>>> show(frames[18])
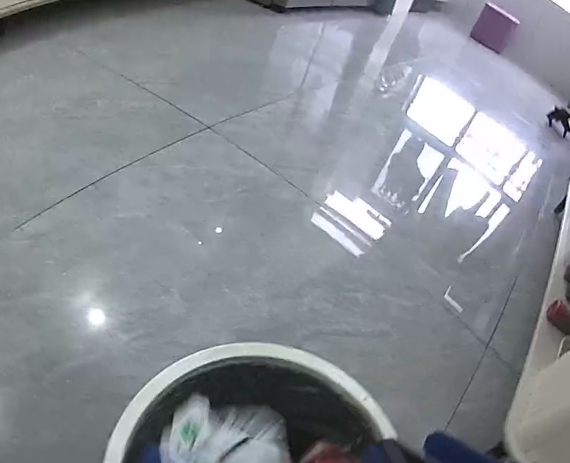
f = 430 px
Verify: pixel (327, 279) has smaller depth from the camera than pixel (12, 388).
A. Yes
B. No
B
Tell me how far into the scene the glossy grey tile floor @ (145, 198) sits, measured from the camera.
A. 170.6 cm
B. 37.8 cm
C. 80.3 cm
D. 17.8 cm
C
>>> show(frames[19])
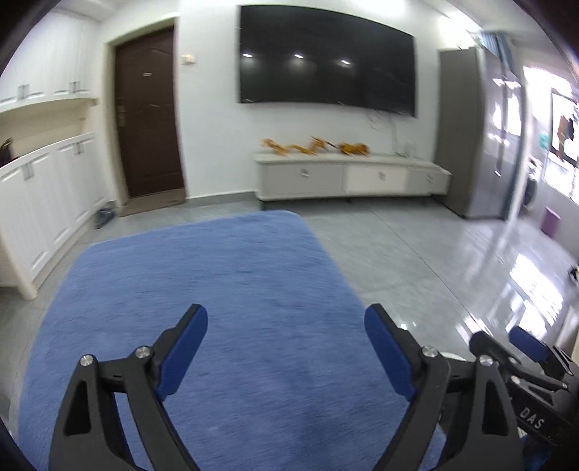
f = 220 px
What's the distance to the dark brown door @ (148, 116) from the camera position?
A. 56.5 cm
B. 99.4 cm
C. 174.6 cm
C
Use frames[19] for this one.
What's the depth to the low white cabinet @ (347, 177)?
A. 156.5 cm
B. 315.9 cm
A
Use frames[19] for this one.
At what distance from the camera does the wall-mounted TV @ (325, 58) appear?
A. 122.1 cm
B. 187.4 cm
A
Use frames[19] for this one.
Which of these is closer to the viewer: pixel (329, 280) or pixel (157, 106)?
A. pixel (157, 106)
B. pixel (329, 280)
B
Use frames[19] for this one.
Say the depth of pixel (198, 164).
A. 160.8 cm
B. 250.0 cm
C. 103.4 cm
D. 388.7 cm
A
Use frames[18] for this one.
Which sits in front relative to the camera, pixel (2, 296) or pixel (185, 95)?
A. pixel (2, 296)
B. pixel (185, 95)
A
